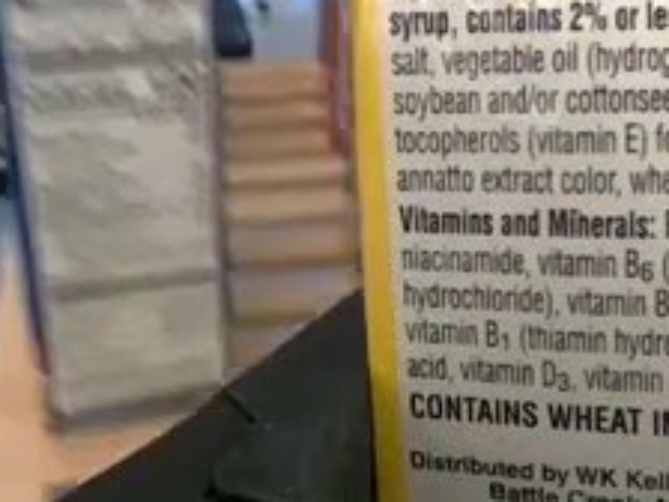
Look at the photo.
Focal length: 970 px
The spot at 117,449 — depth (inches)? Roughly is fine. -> 9 in or so.
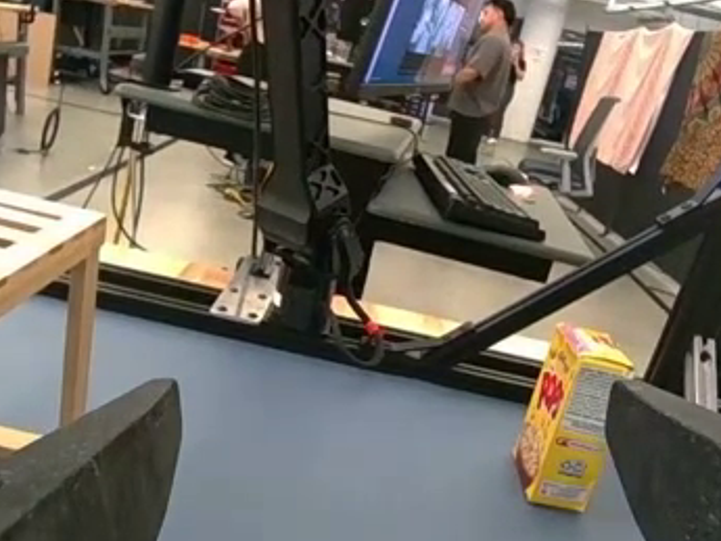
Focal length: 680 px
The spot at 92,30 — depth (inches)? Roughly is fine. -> 201 in or so.
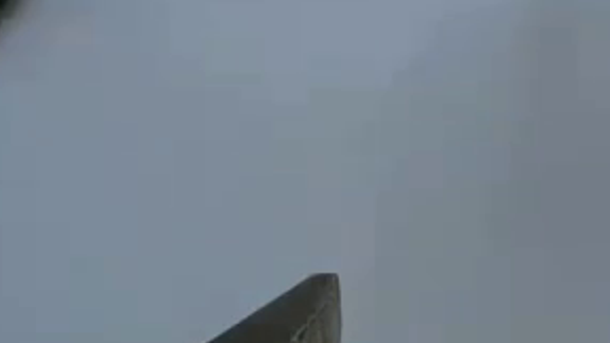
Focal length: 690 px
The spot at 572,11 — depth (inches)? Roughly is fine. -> 19 in or so.
